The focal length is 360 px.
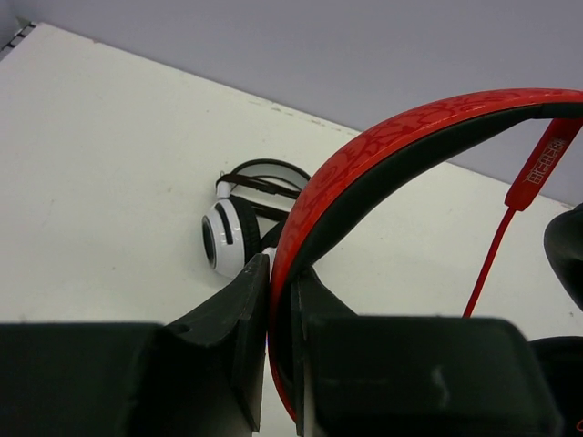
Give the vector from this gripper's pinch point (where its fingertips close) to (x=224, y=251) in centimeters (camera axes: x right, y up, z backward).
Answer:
(-7.1, -1.6, -24.8)

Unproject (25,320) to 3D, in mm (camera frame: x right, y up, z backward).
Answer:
(-292, -106, -382)

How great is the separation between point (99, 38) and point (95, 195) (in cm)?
30.9

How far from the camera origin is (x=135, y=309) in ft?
1.368

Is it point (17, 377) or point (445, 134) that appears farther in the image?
point (445, 134)

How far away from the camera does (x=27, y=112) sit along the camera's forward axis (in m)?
0.500

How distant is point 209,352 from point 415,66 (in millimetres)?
593

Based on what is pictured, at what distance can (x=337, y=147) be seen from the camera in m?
0.631

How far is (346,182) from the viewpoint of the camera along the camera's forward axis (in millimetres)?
101

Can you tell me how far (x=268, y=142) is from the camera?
593 mm

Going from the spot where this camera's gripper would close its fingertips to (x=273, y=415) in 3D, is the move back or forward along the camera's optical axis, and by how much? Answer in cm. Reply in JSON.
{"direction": "forward", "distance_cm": 25.3}

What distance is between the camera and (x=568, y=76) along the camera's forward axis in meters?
0.516

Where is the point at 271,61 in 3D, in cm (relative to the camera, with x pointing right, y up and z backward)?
(-3.7, 26.4, -57.9)

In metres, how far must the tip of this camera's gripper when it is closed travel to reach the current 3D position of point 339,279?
0.371

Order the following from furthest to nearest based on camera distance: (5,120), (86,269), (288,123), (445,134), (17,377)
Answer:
1. (288,123)
2. (5,120)
3. (86,269)
4. (445,134)
5. (17,377)

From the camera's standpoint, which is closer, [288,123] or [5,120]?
[5,120]

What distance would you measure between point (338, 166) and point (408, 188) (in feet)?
1.826

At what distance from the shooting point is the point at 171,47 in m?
0.587

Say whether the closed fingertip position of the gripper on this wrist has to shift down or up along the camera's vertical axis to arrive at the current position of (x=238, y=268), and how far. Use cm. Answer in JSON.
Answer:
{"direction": "down", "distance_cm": 3.5}

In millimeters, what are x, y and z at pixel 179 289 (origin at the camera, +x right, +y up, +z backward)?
(-142, -83, -442)

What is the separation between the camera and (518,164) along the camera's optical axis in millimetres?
670

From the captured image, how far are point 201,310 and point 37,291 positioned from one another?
414 millimetres

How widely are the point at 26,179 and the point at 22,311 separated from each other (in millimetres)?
175

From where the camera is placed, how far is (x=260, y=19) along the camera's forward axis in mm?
523

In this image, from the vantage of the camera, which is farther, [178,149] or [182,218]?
[178,149]

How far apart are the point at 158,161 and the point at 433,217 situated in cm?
45.6

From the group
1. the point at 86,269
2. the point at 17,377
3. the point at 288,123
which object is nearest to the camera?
the point at 17,377
